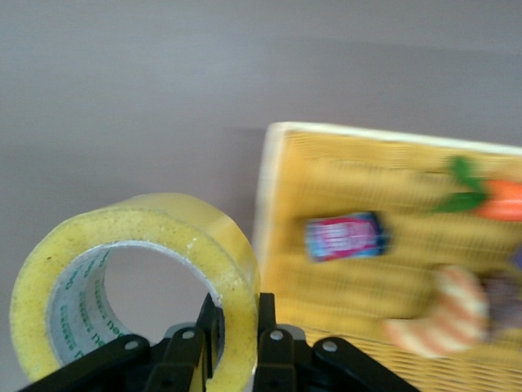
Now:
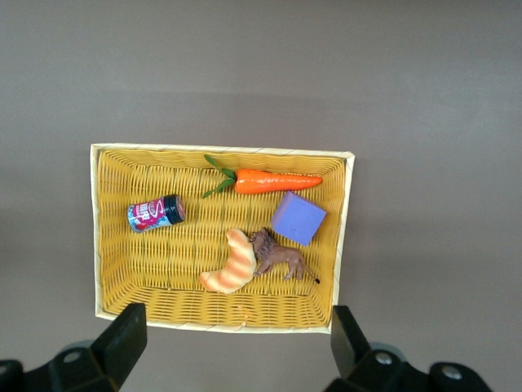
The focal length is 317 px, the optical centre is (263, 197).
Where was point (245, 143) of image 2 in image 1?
[497, 137]
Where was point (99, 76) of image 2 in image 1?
[279, 12]
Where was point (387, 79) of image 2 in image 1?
out of view
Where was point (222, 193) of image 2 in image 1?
[447, 213]
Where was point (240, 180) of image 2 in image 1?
[500, 200]
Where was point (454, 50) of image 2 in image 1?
out of view
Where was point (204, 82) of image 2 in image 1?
[451, 30]
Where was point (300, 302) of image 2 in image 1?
out of view
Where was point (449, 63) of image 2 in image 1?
out of view
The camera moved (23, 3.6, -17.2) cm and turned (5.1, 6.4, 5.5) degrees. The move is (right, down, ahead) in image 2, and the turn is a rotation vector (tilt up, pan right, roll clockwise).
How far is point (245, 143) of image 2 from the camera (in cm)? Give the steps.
In image 1: (497, 137)
Lens distortion: small
Corrected for the turn = (497, 137) rotated by (-5.1, -6.4, -5.5) degrees = (439, 150)
Parallax in x = 439 − 245 = 194 px
Pixels from centre = 439 − 263 = 176 px
Depth = (focal length × move right − pixels from centre × move ahead) / parallax = (317 × 23 − 176 × (-17.2)) / 194 = (7291 − (-3027.2)) / 194 = 10318.2 / 194 = 53.2 cm
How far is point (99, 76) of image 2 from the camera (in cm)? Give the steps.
In image 1: (279, 12)
Lens distortion: small
Corrected for the turn = (279, 12) rotated by (-5.1, -6.4, -5.5) degrees = (228, 48)
Parallax in x = 228 − 99 = 129 px
Pixels from centre = 228 − 263 = -35 px
Depth = (focal length × move right − pixels from centre × move ahead) / parallax = (317 × 23 − (-35) × (-17.2)) / 129 = (7291 − 602) / 129 = 6689 / 129 = 51.9 cm
